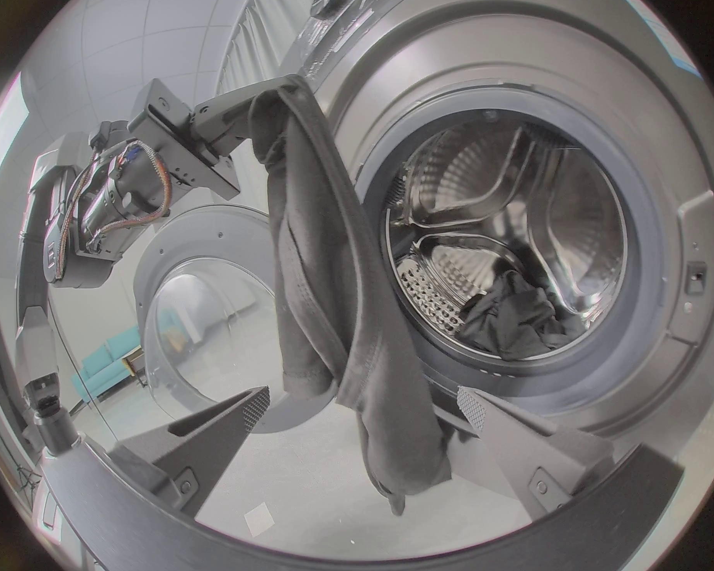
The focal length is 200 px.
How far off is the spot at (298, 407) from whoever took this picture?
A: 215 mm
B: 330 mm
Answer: B: 330 mm
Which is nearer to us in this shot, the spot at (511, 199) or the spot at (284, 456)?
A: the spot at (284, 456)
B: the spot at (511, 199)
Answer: B: the spot at (511, 199)
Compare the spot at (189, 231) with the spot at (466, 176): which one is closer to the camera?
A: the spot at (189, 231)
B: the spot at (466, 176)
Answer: A: the spot at (189, 231)
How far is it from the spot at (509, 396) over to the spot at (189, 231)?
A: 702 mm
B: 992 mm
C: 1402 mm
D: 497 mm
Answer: D: 497 mm
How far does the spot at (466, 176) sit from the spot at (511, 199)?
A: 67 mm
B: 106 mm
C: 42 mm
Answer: B: 106 mm
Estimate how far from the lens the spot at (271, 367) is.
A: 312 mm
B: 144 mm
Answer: A: 312 mm
